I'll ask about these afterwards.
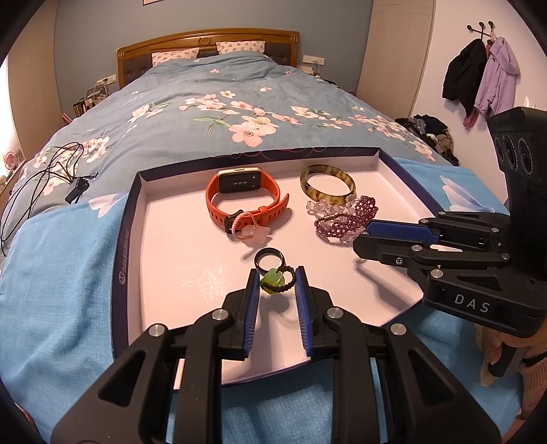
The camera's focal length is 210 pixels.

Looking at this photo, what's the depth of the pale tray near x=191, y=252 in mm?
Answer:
In this image, the depth of the pale tray near x=191, y=252 is roughly 153 millimeters.
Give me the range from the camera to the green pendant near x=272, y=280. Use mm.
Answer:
The green pendant near x=272, y=280 lies at roughly 122 millimeters from the camera.
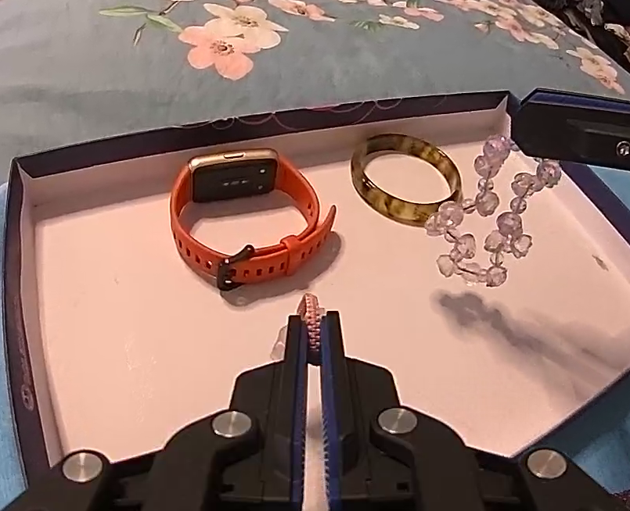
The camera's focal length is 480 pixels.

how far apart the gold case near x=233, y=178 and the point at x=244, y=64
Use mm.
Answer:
The direct distance between the gold case near x=233, y=178 and the point at x=244, y=64 works out to 248 millimeters.
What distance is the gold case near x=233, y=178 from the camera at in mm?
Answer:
The distance between the lens and the gold case near x=233, y=178 is 218 millimeters.
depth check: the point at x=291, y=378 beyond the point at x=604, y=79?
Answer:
Nope.
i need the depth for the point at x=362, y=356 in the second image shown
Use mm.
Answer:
From where the picture was taken, the point at x=362, y=356 in the second image shown is about 189 millimeters away.
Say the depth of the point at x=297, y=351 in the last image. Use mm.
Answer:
Relative to the camera, the point at x=297, y=351 in the last image sits at a depth of 106 millimeters.
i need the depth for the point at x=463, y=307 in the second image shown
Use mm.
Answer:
The point at x=463, y=307 in the second image shown sits 211 millimeters from the camera.
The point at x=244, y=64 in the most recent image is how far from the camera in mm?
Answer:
The depth of the point at x=244, y=64 in the most recent image is 419 millimeters.
